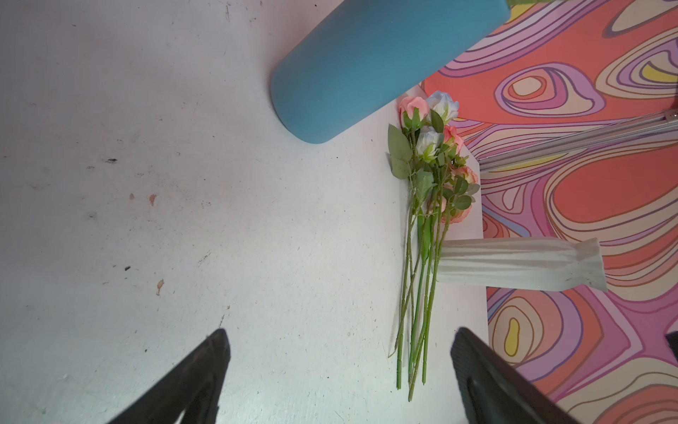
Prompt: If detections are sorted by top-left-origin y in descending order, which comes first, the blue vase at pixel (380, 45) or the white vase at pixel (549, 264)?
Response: The white vase.

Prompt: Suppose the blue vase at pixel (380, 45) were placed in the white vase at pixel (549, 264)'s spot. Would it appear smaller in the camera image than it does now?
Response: Yes.

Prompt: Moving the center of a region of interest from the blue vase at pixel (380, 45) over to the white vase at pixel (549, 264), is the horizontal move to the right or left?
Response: Right.

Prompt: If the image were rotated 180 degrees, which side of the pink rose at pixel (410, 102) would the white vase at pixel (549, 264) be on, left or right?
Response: Left.

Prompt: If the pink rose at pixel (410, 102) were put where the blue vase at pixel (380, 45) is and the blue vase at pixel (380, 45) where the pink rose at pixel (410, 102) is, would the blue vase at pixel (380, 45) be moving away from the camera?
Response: Yes.

